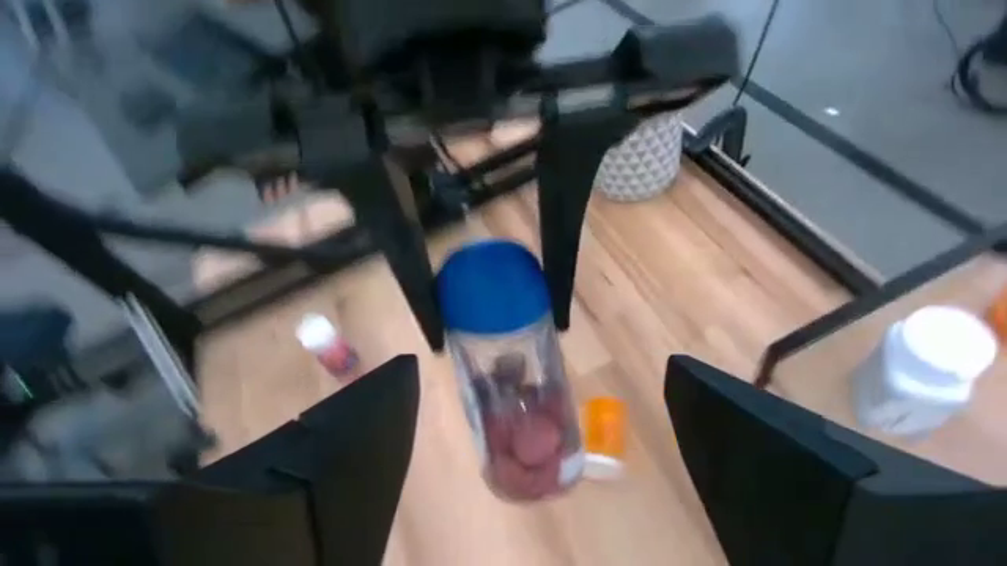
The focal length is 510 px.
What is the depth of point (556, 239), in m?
0.184
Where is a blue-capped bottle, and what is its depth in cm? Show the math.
Pixel: (501, 370)
Edge pixels: (479, 240), (539, 497)
Size in pixels = √((539 - 479)² + (497 - 240)²) = 264 px
Actual size ≈ 9.3 cm
Depth = focal length · actual size / size in pixels = 510 · 9.3 / 264 = 18.0 cm
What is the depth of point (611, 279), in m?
0.620
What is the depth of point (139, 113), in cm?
99.2
